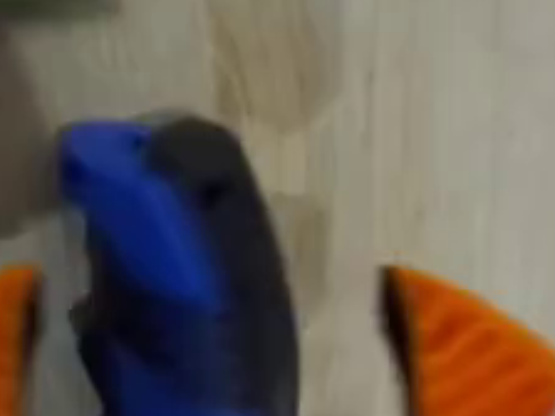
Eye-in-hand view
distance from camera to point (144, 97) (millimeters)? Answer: Roughly 227 millimetres.
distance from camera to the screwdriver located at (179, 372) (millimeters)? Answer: Roughly 179 millimetres.
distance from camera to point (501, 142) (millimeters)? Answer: Roughly 294 millimetres.
